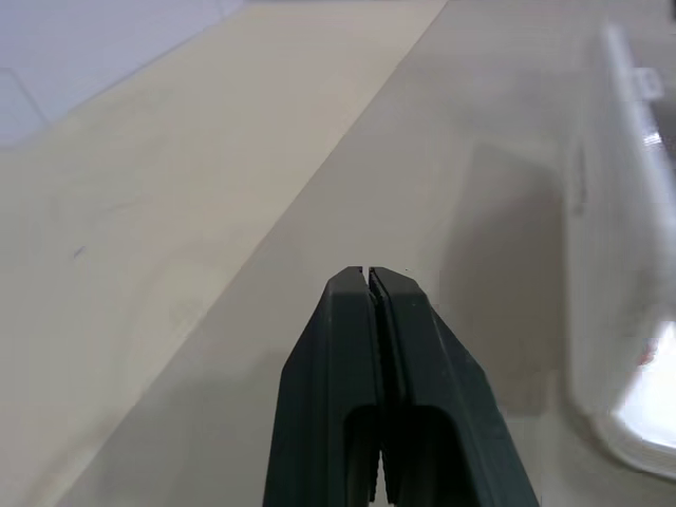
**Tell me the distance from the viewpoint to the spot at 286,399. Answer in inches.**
2.4 inches

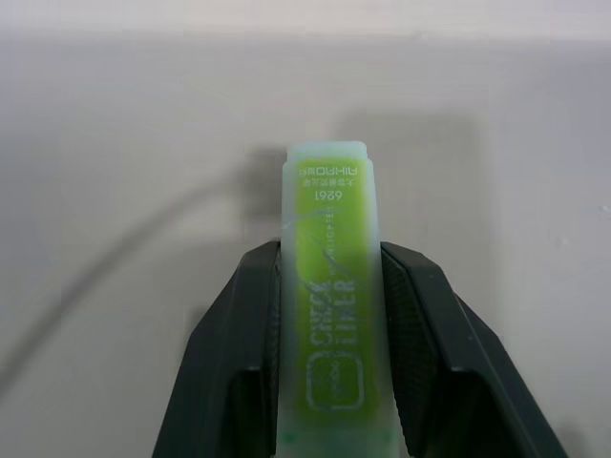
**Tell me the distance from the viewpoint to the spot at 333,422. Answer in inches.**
2.9 inches

